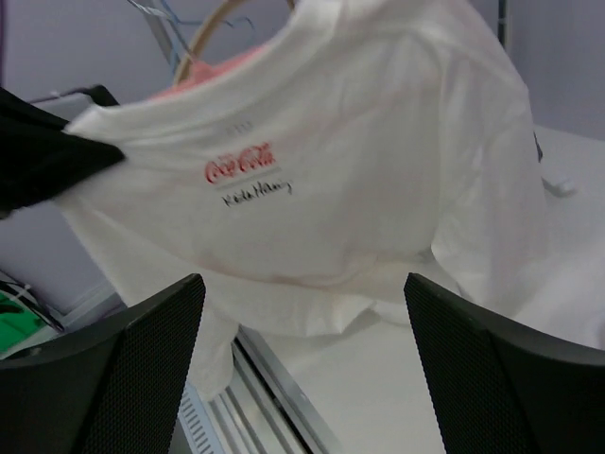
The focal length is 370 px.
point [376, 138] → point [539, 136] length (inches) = 24.0
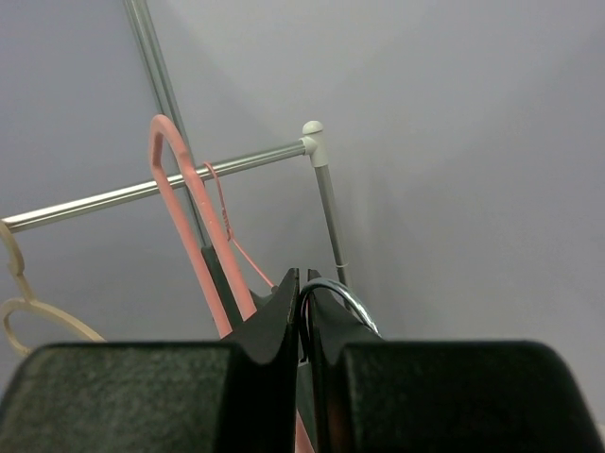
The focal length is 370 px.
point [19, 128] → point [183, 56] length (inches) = 13.0
